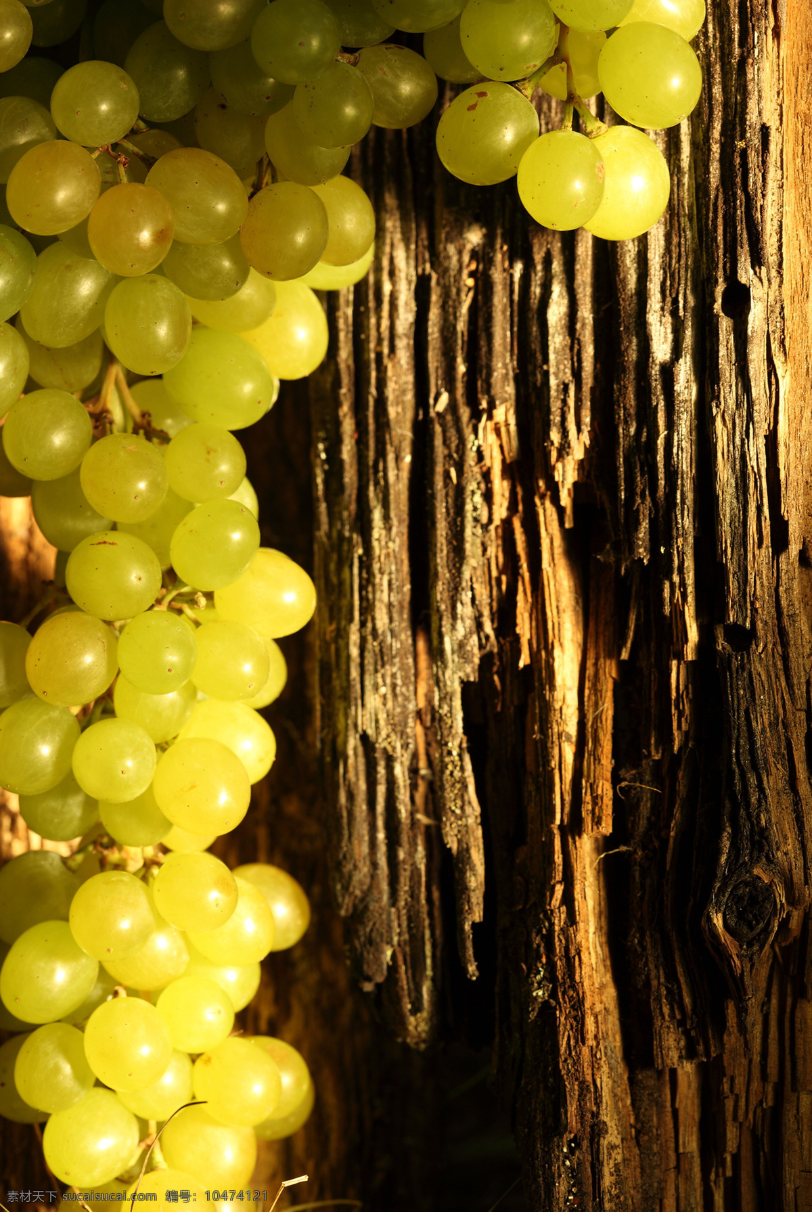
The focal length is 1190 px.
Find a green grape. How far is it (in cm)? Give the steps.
Pixel: (222, 381)
Opposite edges: (182, 359), (271, 406)
Apparent size = sqrt((271 - 182)^2 + (406 - 359)^2) = 101 px
True size: about 1.9 cm
Depth = focal length * true size / apparent size = 1190 * 1.9 / 101 = 22.4 cm
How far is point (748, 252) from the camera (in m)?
0.222
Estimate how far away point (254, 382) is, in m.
0.226
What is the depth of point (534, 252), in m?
0.237
